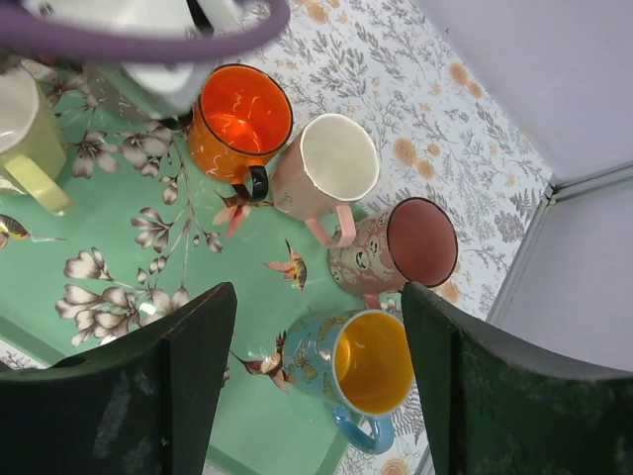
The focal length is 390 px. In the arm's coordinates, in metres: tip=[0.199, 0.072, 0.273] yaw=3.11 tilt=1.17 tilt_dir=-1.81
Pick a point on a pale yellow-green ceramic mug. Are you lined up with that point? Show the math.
Pale yellow-green ceramic mug: pixel (32, 148)
Spot straight below the gripper: (205, 323)
Gap right in the picture: about -0.134 m
Gap up in the picture: about 0.104 m
Picture right, in the arm's axes = (cos(yaw), sin(yaw)) = (cos(3.11), sin(3.11)) = (-1.000, 0.032)
Picture up, in the arm's axes = (-sin(yaw), cos(yaw)) = (-0.032, -1.000)
Move = gap right * picture right + gap up * picture up = -0.134 * (-1.000, 0.032) + 0.104 * (-0.032, -1.000) = (0.131, -0.108) m
Target = tip + move = (0.199, 0.072) + (0.131, -0.108) = (0.330, -0.036) m
Distance to move = sqrt(0.131^2 + (-0.108)^2) = 0.170 m
Lined up (within 0.02 m)? 0.170 >= 0.02, so no
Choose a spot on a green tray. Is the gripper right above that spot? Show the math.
Green tray: pixel (269, 430)
Spot straight below the gripper: (205, 323)
Gap right in the picture: about 0.070 m
Gap up in the picture: about -0.103 m
Picture right, in the arm's axes = (cos(yaw), sin(yaw)) = (cos(3.11), sin(3.11)) = (-1.000, 0.032)
Picture up, in the arm's axes = (-sin(yaw), cos(yaw)) = (-0.032, -1.000)
Move = gap right * picture right + gap up * picture up = 0.070 * (-1.000, 0.032) + (-0.103) * (-0.032, -1.000) = (-0.067, 0.105) m
Target = tip + move = (0.199, 0.072) + (-0.067, 0.105) = (0.132, 0.177) m
Distance to move = sqrt((-0.067)^2 + 0.105^2) = 0.125 m
Lined up (within 0.02 m)? 0.125 >= 0.02, so no
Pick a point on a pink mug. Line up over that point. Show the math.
Pink mug: pixel (328, 168)
Spot straight below the gripper: (205, 323)
Gap right in the picture: about 0.102 m
Gap up in the picture: about 0.153 m
Picture right, in the arm's axes = (cos(yaw), sin(yaw)) = (cos(3.11), sin(3.11)) = (-1.000, 0.032)
Picture up, in the arm's axes = (-sin(yaw), cos(yaw)) = (-0.032, -1.000)
Move = gap right * picture right + gap up * picture up = 0.102 * (-1.000, 0.032) + 0.153 * (-0.032, -1.000) = (-0.107, -0.150) m
Target = tip + move = (0.199, 0.072) + (-0.107, -0.150) = (0.092, -0.078) m
Distance to move = sqrt((-0.107)^2 + (-0.150)^2) = 0.184 m
Lined up already (within 0.02 m)? 0.184 >= 0.02, so no
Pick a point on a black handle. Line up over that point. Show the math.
Black handle: pixel (258, 172)
Spot straight below the gripper: (205, 323)
Gap right in the picture: about 0.026 m
Gap up in the picture: about 0.130 m
Picture right, in the arm's axes = (cos(yaw), sin(yaw)) = (cos(3.11), sin(3.11)) = (-1.000, 0.032)
Picture up, in the arm's axes = (-sin(yaw), cos(yaw)) = (-0.032, -1.000)
Move = gap right * picture right + gap up * picture up = 0.026 * (-1.000, 0.032) + 0.130 * (-0.032, -1.000) = (-0.030, -0.129) m
Target = tip + move = (0.199, 0.072) + (-0.030, -0.129) = (0.169, -0.057) m
Distance to move = sqrt((-0.030)^2 + (-0.129)^2) = 0.132 m
Lined up already (within 0.02 m)? 0.132 >= 0.02, so no
